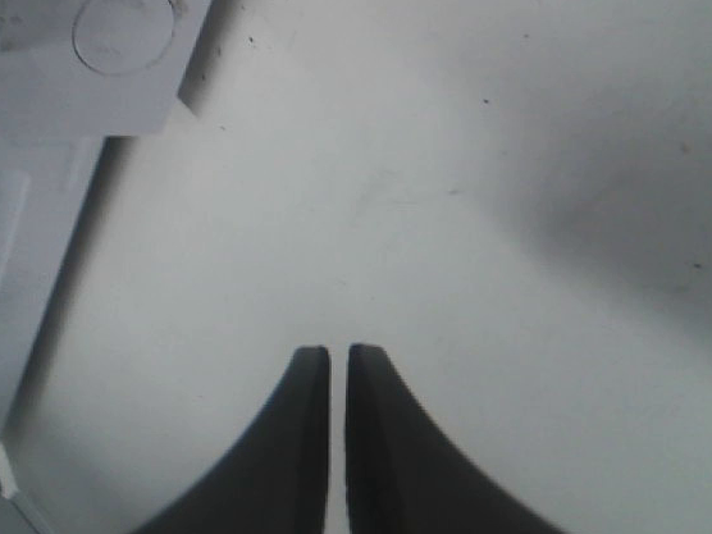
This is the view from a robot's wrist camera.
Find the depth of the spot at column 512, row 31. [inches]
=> 6.6
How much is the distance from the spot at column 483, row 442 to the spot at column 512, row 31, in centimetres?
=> 11.8
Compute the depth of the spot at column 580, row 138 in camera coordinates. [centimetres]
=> 16.2
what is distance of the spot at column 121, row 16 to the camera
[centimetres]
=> 20.3
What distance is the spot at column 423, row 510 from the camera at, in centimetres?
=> 7.0
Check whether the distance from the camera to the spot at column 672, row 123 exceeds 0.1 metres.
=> Yes.
